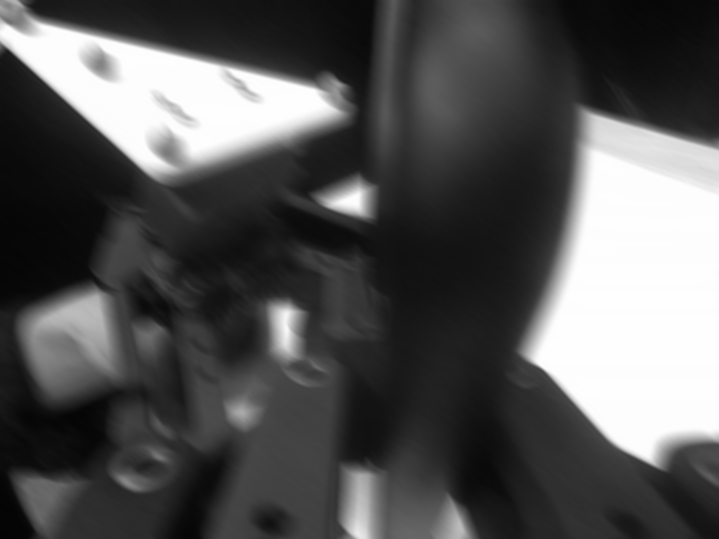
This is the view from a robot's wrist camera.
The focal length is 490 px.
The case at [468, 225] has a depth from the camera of 39 mm.
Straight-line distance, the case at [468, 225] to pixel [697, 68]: 1565 mm.
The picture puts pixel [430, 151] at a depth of 38 mm.
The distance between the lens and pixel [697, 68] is 1264 mm.
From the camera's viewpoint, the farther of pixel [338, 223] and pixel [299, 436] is pixel [338, 223].
